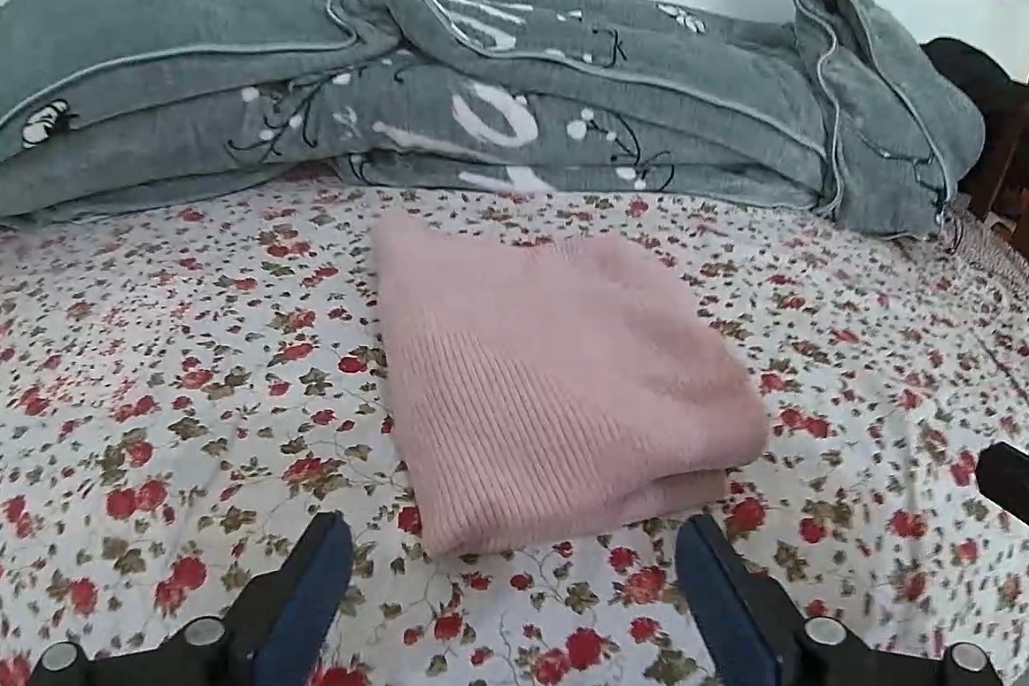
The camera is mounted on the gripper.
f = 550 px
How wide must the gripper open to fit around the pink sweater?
It's about 19.3 centimetres across.
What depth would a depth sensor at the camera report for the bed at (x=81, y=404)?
It's 29.5 centimetres away.
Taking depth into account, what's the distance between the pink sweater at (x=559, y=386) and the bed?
I get 32.8 centimetres.
